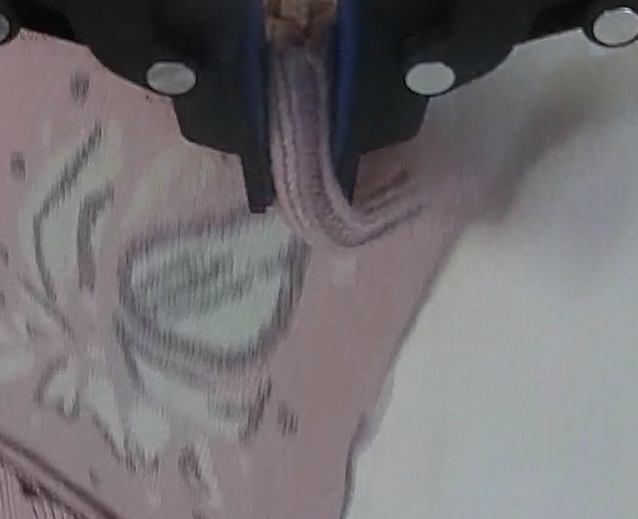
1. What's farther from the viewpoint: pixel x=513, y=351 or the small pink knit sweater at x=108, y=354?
The small pink knit sweater at x=108, y=354.
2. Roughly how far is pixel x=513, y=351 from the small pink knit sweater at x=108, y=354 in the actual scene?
Roughly 18.7 cm.
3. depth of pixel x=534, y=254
Roughly 17.6 cm.
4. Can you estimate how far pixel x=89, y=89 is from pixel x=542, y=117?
Roughly 18.3 cm.
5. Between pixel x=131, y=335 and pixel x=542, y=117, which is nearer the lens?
Pixel x=542, y=117.
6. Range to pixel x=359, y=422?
Roughly 21.7 cm.
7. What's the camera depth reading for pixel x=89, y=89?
Roughly 24.3 cm.
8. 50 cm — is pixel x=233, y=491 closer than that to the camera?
Yes.
